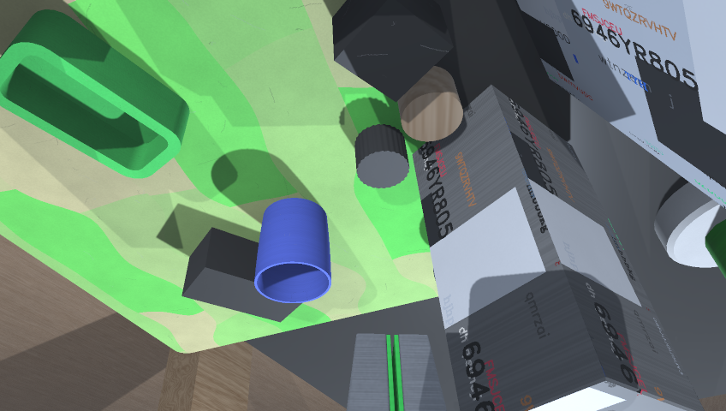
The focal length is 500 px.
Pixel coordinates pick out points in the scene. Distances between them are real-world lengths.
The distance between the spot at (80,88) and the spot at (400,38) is 14.8 centimetres.
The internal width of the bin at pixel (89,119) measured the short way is 2.9 centimetres.
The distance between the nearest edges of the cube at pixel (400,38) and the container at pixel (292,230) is 10.4 centimetres.
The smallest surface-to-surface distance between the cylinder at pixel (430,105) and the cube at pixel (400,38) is 1.2 centimetres.
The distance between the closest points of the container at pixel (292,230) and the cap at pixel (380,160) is 4.5 centimetres.
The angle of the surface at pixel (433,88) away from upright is 2°.
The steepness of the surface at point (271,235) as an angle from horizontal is 88°.
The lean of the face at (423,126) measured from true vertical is 90°.
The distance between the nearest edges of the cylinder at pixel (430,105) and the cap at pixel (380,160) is 1.2 centimetres.
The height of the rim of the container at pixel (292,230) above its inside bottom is 4.5 centimetres.
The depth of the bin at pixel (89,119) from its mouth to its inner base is 1.9 centimetres.
